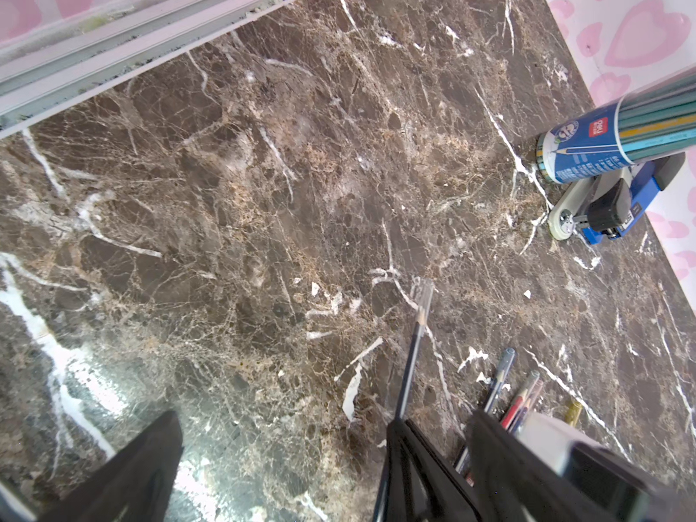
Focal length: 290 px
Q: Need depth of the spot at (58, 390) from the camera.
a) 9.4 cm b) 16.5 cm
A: b
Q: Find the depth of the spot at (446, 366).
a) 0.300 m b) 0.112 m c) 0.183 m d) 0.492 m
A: a
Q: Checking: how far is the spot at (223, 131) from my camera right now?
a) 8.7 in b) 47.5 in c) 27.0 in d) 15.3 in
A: a
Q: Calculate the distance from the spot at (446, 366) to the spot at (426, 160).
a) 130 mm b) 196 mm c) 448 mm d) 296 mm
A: b
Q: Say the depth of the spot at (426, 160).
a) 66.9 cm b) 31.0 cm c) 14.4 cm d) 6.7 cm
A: b
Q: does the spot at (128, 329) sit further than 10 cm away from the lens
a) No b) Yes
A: b
